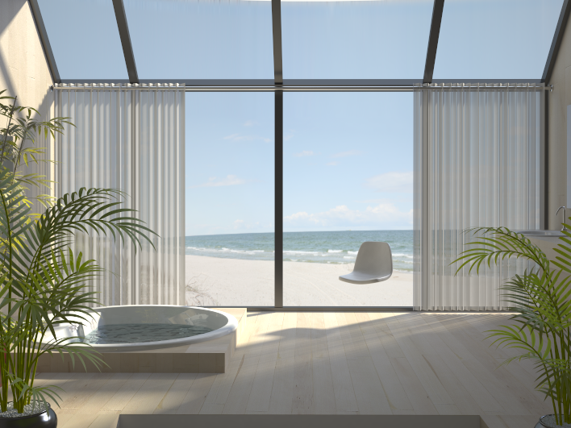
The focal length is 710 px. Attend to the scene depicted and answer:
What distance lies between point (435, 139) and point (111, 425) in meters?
4.04

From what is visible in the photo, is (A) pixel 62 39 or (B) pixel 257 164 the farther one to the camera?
(B) pixel 257 164

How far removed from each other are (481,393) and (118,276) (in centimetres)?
369

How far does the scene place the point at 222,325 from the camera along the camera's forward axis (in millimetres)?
5600

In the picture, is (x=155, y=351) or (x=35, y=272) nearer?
(x=35, y=272)

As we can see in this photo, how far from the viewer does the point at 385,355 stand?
194 inches

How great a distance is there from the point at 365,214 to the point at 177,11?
21.0ft

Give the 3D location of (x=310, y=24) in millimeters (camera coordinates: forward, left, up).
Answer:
(16728, -601, 4481)

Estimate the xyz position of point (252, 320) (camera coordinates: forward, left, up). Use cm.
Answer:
(623, 28, -92)

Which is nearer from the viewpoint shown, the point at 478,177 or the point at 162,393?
the point at 162,393

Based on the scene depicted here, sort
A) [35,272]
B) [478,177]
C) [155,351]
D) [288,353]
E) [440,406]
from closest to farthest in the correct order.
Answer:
[35,272], [440,406], [155,351], [288,353], [478,177]

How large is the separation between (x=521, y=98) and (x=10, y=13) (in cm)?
441

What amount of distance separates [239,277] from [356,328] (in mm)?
11161

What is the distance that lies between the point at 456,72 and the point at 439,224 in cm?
1065

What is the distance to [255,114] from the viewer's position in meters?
16.8

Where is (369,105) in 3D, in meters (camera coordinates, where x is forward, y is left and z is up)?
(16.70, -1.99, 2.57)

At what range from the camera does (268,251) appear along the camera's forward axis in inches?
666

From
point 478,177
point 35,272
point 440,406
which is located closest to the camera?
point 35,272

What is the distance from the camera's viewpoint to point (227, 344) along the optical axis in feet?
15.5

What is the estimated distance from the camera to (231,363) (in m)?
4.74

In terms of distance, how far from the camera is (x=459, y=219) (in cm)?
650

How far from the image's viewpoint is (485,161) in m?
6.44

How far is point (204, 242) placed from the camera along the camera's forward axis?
1671 centimetres
